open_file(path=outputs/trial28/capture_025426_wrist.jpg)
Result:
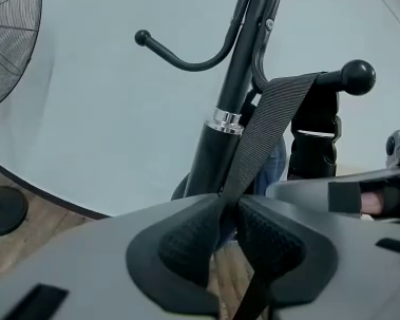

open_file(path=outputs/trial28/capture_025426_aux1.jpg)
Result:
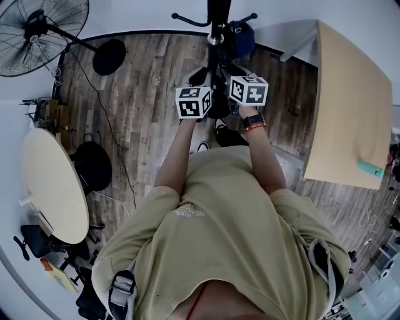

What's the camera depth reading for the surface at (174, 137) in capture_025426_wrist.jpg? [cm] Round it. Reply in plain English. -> Somewhere near 79 cm.
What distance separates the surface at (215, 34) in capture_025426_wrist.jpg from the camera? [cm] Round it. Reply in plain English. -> The surface at (215, 34) in capture_025426_wrist.jpg sits about 57 cm away.
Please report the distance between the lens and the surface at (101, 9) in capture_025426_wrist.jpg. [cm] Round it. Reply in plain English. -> About 49 cm.
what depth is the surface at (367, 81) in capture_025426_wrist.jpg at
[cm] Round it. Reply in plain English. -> The depth is 5 cm.
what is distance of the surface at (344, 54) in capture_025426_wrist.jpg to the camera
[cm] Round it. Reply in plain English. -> Estimated at 62 cm.
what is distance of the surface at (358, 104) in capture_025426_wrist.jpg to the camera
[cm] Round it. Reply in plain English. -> Looks like 81 cm.
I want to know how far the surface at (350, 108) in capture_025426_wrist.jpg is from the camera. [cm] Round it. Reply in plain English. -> Somewhere near 82 cm.
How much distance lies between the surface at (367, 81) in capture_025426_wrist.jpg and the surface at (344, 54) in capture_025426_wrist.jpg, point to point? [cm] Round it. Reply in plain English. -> ~118 cm
